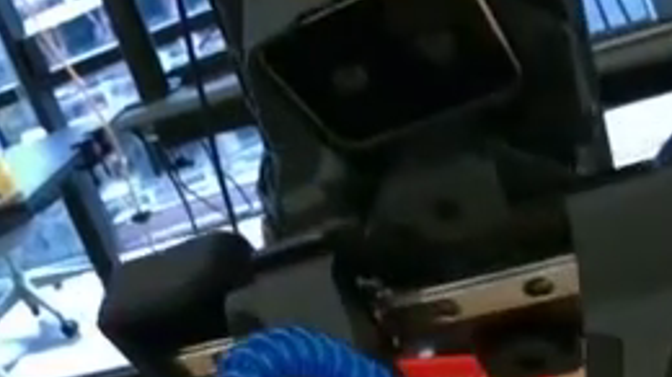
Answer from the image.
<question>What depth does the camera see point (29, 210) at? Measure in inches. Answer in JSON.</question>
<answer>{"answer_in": 72.4}</answer>
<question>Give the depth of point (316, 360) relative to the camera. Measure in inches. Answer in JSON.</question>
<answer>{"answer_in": 4.2}</answer>
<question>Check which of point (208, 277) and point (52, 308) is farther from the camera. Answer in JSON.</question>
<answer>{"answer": "point (52, 308)"}</answer>
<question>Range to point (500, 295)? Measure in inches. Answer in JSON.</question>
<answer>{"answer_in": 7.5}</answer>
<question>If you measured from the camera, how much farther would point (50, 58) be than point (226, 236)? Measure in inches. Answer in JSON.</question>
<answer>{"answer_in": 116.2}</answer>
